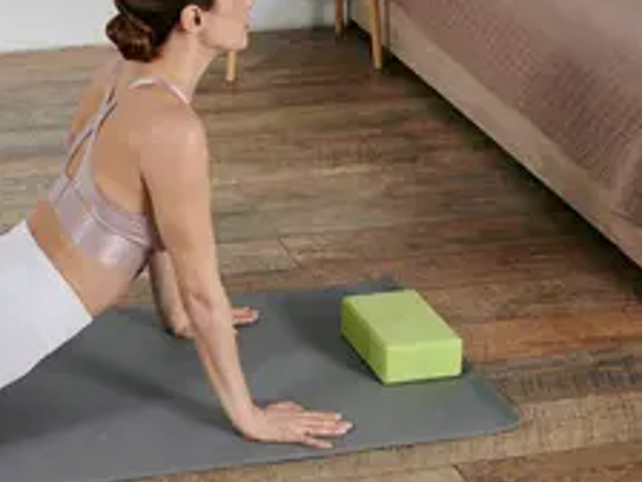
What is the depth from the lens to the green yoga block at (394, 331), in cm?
288.9
